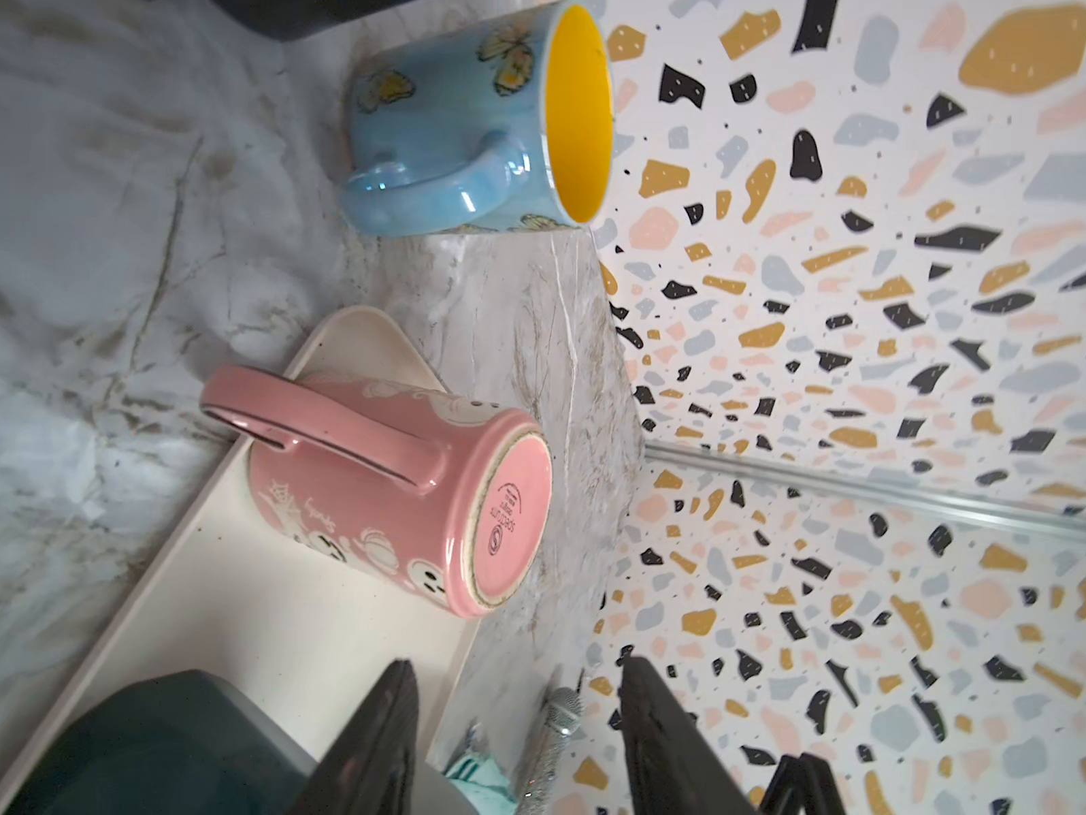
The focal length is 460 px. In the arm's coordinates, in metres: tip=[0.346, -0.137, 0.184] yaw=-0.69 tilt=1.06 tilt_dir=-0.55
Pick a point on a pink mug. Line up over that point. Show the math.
Pink mug: at (374, 507)
Spot straight below the gripper: (112, 491)
Error right in the picture ≈ 0.048 m
Error up in the picture ≈ -0.007 m
Picture right, in the arm's axes = (cos(yaw), sin(yaw)) = (cos(-0.69), sin(-0.69)) = (0.771, -0.637)
Picture up, in the arm's axes = (-sin(yaw), cos(yaw)) = (0.637, 0.771)
Move = error right · picture right + error up · picture up = 0.048 · (0.771, -0.637) + (-0.007) · (0.637, 0.771) = (0.033, -0.036) m
Goal = tip + move = (0.346, -0.137) + (0.033, -0.036) = (0.379, -0.173) m
Distance to move = √(0.033² + (-0.036)²) = 0.049 m
Already lined up (within 0.02 m)? 0.049 ≥ 0.02, so no
